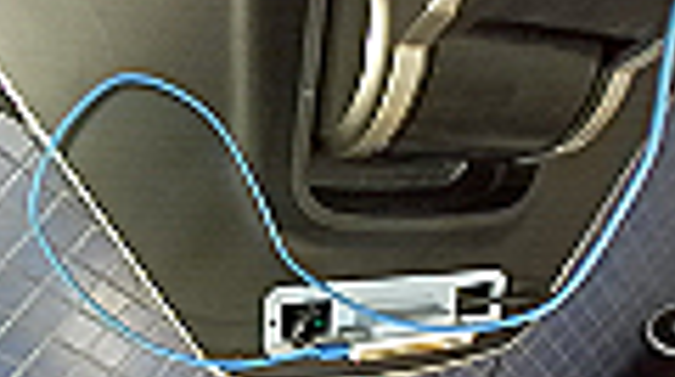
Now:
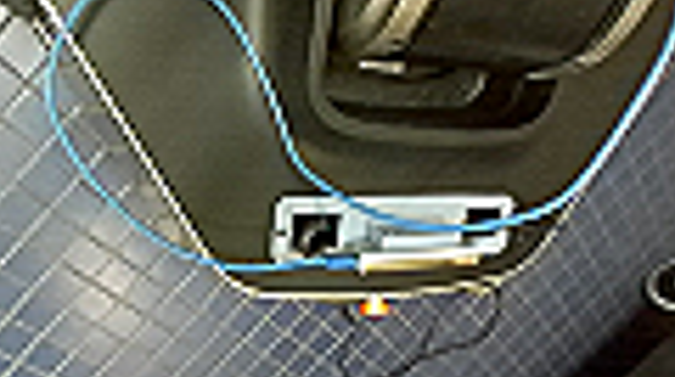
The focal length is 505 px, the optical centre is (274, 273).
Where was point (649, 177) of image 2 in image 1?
[638, 226]
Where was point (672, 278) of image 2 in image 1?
[669, 323]
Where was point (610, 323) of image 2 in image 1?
[611, 369]
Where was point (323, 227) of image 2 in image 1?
[314, 314]
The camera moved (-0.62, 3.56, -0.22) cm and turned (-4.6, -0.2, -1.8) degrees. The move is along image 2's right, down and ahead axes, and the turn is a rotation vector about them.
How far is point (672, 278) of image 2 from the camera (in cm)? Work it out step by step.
Same point in image 1: (669, 323)
Lens distortion: small
Without the rotation = (669, 323) rotated by (4.6, 0.2, 1.8) degrees = (668, 295)
Shift in y = 295 - 278 = 17 px
Pixels from centre = 295 - 273 = 22 px
Depth = (focal length × move down - pixels from centre × move ahead) / shift = (505 × 3.56 - 22 × (-0.22)) / 17 = (1797.8 - (-4.84)) / 17 = 1802.64 / 17 = 106.0 cm
